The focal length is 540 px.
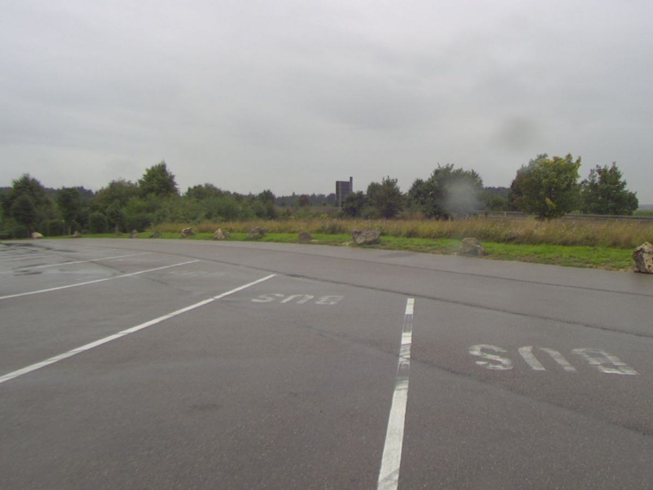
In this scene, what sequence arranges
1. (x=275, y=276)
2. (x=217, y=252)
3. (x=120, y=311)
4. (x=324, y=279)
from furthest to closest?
(x=217, y=252), (x=275, y=276), (x=324, y=279), (x=120, y=311)

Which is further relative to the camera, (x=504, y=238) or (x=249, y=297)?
(x=504, y=238)

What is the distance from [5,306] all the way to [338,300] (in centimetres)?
519

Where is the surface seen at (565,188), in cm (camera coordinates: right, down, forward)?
(2012, -458, 4436)

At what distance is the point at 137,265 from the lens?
52.6 feet

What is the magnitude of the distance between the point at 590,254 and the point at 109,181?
242ft

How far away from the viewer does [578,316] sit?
782 cm

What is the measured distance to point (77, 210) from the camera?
68.4 meters

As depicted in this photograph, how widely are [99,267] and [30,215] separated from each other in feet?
192

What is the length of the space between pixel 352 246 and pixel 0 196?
257ft

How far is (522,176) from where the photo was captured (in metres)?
46.5

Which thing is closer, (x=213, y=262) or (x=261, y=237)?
(x=213, y=262)

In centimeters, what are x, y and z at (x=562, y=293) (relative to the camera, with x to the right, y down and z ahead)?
(440, 87, 988)

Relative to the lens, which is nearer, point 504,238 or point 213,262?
point 213,262

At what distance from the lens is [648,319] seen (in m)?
7.47

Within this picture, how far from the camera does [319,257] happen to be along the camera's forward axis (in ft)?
57.3

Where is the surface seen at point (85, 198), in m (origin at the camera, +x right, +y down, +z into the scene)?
(-33.56, -6.40, 77.46)

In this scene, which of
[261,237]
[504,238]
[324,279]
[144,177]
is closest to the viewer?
[324,279]

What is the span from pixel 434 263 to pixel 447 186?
50.5 m

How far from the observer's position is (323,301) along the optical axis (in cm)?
925

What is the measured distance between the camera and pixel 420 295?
998 centimetres

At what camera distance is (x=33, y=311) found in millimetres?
8290

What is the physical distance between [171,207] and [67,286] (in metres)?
56.5
